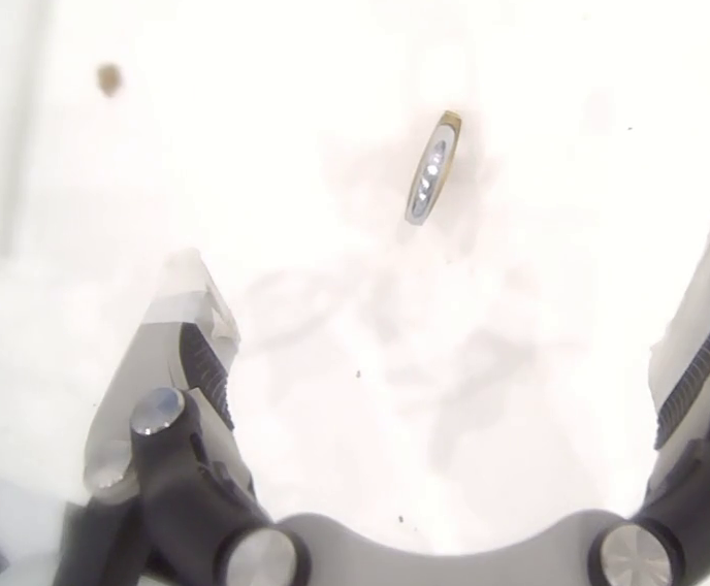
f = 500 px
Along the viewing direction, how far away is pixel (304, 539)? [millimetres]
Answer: 69 mm
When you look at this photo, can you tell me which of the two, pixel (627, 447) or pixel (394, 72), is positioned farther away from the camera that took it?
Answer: Pixel (627, 447)
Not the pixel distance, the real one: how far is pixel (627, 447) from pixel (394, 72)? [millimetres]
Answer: 223 mm
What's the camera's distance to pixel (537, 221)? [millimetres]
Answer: 216 mm
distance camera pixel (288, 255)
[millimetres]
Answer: 246 mm
